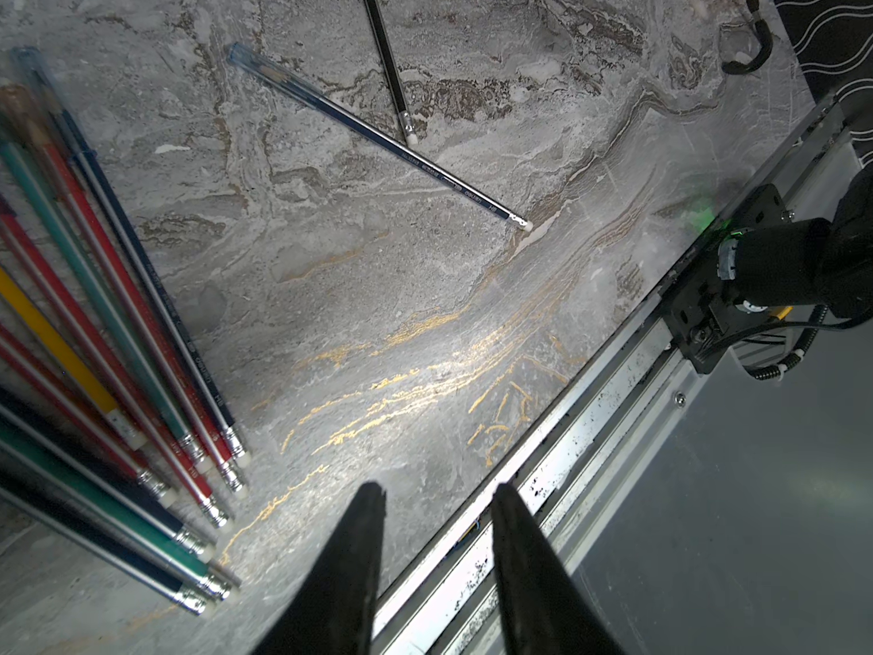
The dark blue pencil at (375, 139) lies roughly 0.193 metres from the fingertips.
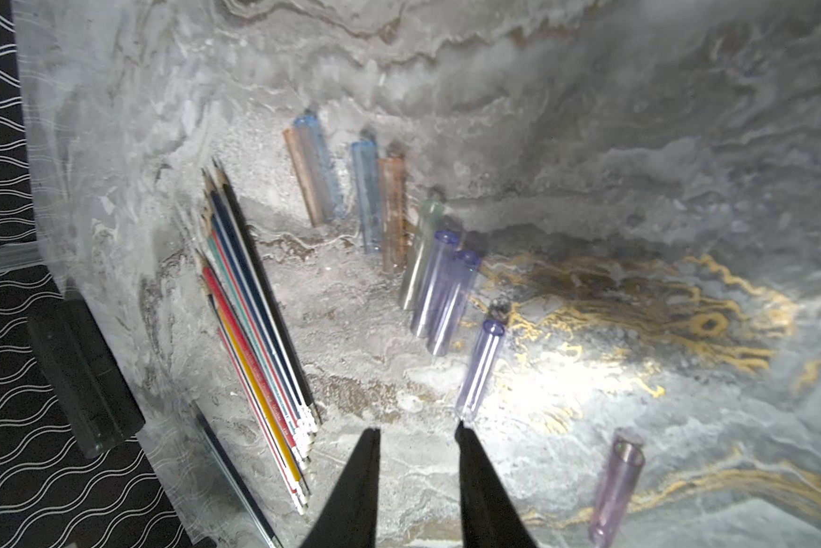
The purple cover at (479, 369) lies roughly 0.055 metres from the fingertips.
